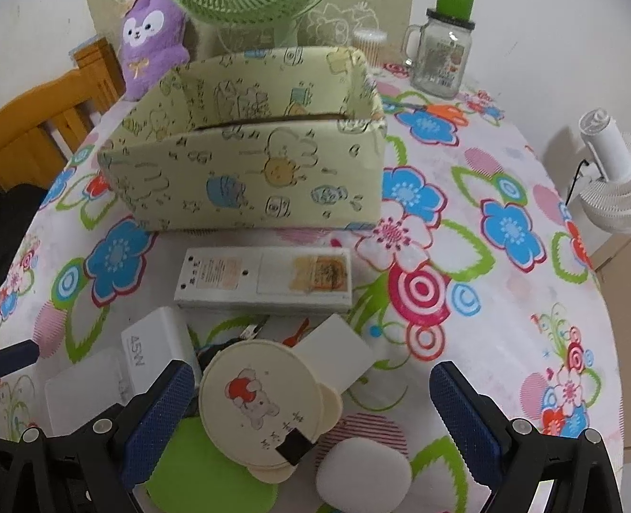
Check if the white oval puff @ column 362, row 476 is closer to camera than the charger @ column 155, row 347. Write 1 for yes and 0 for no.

1

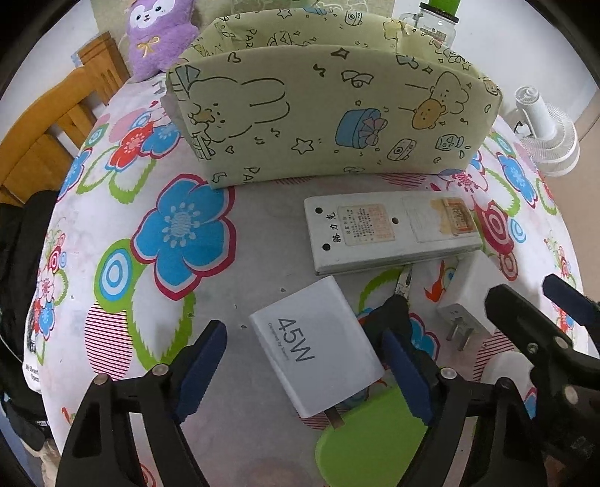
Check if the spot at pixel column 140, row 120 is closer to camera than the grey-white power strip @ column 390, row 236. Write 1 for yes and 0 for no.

0

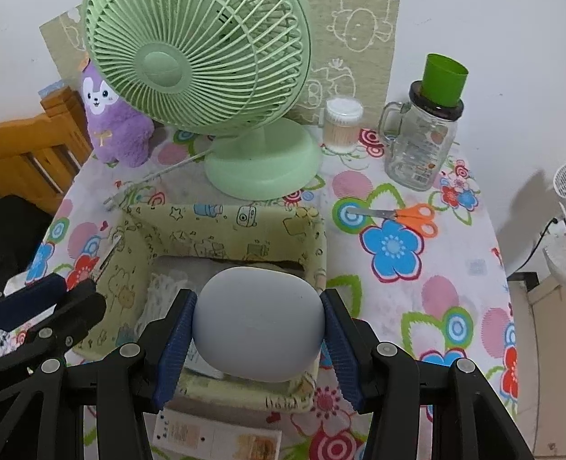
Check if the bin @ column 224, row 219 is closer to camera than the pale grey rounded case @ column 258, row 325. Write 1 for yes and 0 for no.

0

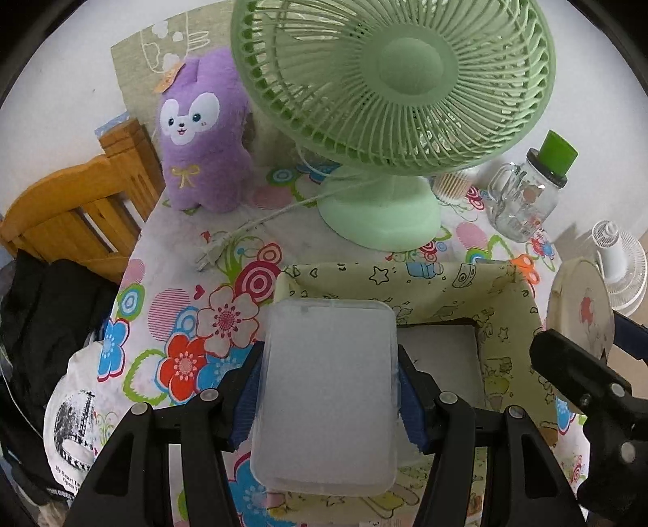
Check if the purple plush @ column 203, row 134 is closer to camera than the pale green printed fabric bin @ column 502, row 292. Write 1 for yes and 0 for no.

0

